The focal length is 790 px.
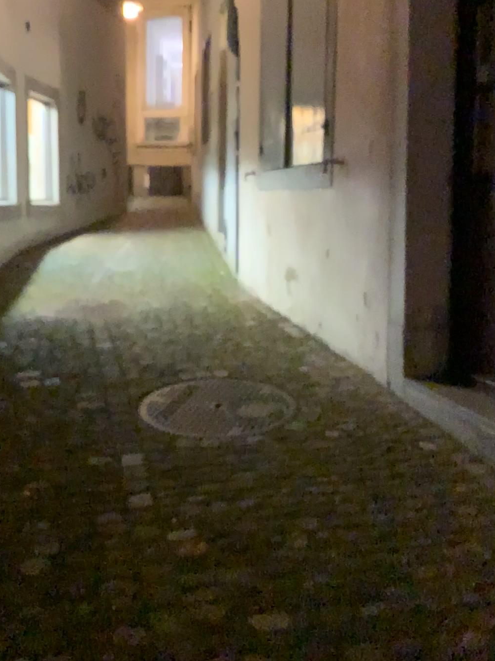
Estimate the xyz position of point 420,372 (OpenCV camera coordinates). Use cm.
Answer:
(80, 19, 373)

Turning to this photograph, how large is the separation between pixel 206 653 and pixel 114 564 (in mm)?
473

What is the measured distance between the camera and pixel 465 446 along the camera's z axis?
3.13 meters

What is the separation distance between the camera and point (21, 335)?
15.2 feet

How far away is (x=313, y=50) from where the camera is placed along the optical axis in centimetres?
471

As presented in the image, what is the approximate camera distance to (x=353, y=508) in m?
2.67

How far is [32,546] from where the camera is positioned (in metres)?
2.42

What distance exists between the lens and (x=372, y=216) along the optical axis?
150 inches

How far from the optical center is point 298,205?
4896 mm

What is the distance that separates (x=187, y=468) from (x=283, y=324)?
2.11 m

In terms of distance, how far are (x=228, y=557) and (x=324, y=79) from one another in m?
2.94

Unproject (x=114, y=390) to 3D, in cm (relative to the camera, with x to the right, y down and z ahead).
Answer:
(-63, 28, 376)

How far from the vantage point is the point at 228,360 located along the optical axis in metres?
4.21

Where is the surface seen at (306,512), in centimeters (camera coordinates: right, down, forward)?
(19, 59, 264)

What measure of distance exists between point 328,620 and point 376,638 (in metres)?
0.13

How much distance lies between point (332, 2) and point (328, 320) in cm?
172

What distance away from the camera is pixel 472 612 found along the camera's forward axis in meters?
2.14
